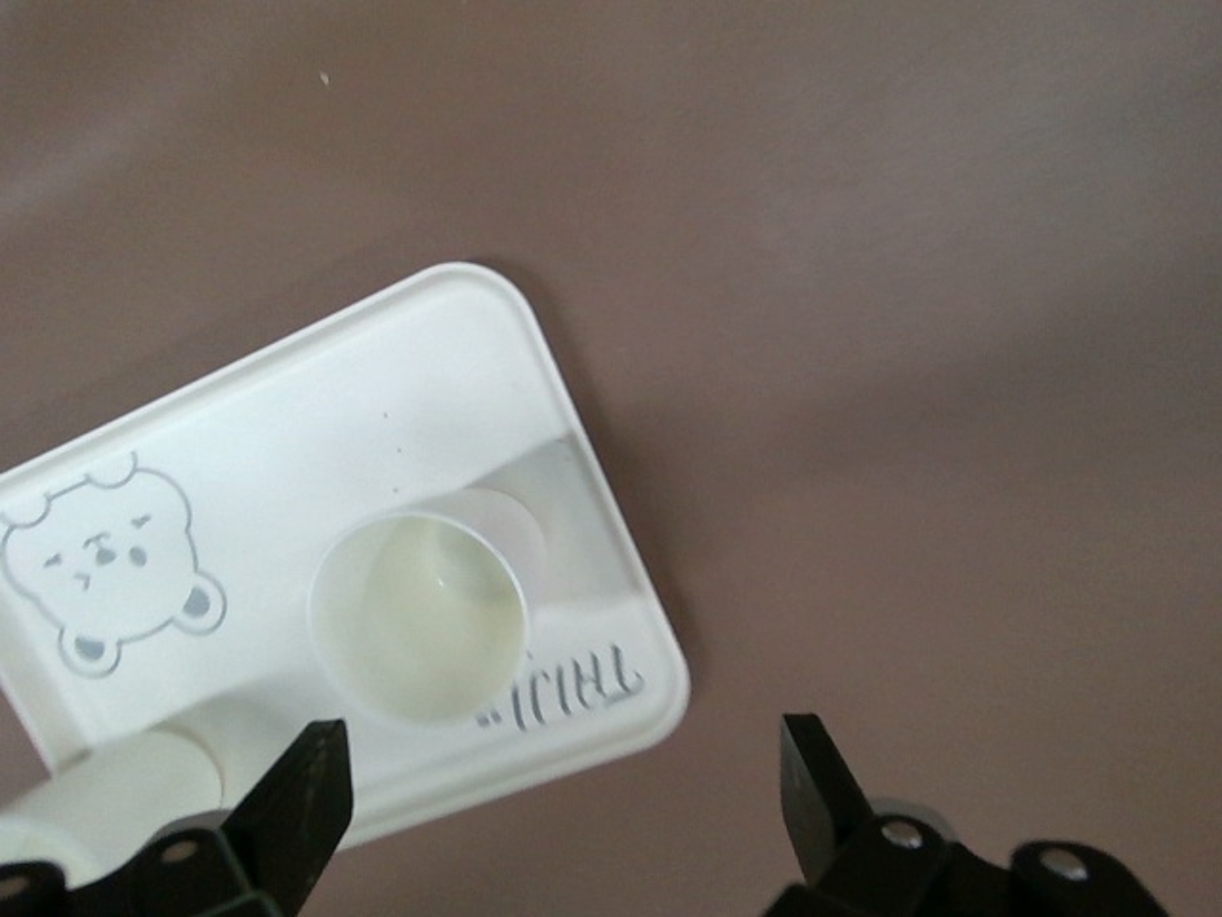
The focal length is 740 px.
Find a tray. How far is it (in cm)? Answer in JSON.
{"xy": [384, 404], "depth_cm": 31.0}
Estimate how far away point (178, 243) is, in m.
0.31
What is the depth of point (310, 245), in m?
0.31
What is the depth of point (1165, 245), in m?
0.27
